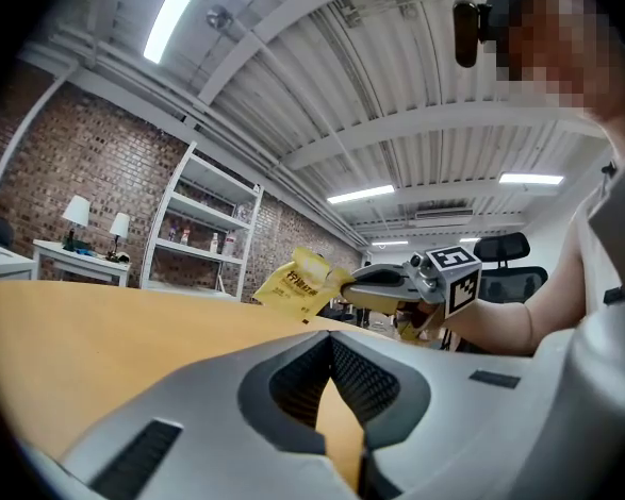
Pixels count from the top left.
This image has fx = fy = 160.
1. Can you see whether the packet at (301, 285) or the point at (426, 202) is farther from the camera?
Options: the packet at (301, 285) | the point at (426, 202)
the point at (426, 202)
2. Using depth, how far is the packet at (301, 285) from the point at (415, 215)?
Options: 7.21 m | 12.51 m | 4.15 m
4.15 m
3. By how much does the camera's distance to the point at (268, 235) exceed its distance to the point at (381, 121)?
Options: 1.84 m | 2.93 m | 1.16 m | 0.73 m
1.16 m
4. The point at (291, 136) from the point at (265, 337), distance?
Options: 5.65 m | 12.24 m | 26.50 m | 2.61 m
2.61 m
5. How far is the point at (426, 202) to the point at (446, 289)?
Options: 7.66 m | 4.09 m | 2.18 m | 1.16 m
4.09 m
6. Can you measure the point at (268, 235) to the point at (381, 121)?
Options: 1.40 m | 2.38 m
2.38 m
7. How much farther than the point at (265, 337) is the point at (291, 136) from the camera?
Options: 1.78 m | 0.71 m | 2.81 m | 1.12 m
1.78 m
